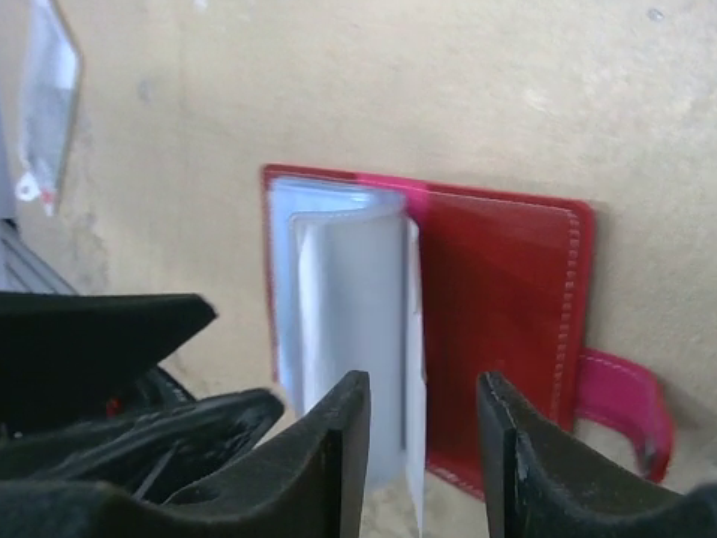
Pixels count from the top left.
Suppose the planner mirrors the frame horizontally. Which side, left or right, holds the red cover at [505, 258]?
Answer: Left.
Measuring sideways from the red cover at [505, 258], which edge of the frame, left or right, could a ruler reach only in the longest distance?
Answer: Left.
